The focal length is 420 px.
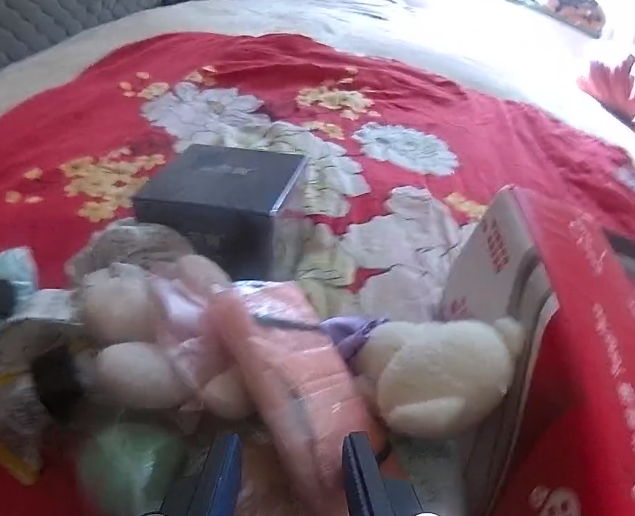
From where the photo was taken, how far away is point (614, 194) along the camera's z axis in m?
0.406

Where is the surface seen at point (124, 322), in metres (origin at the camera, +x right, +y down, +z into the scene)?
(-0.063, 0.019, 0.126)

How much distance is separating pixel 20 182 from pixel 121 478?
28.1cm

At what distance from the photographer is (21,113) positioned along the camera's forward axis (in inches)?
14.51

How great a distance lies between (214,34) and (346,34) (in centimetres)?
32.7

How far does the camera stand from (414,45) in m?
0.848

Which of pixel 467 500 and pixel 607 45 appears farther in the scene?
pixel 607 45

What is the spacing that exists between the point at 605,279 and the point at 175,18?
3.095ft

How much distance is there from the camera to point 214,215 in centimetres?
19.2

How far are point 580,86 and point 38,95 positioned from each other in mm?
1246

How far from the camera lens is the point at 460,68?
0.753 metres

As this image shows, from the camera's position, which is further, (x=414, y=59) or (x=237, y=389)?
(x=414, y=59)

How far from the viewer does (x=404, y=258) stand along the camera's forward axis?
266mm

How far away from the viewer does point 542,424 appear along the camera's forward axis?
11.7cm

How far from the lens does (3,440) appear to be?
0.431ft

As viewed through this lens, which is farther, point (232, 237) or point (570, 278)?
point (232, 237)

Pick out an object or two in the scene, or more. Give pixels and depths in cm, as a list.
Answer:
- white plush [433,372]: 13.2 cm
- pinkish plush [143,375]: 11.7 cm
- dark box [221,200]: 19.3 cm
- red carton [599,385]: 11.0 cm

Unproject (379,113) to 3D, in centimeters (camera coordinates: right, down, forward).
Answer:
(7.2, -17.0, 47.0)
